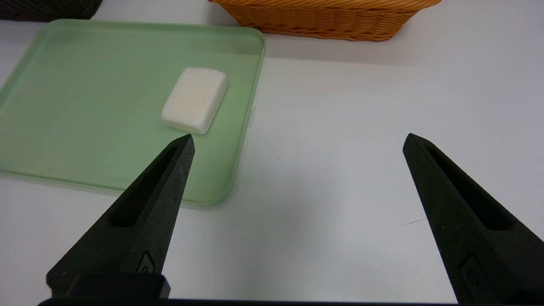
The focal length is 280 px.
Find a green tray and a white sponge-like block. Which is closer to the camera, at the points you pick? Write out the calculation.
Green tray: at (85, 102), depth ~ 39.2 cm
White sponge-like block: at (195, 99), depth ~ 34.1 cm
Compare the depths: 34.1 < 39.2
Closer: white sponge-like block
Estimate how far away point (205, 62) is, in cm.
39.9
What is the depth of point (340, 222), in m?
0.292
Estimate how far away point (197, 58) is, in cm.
40.4
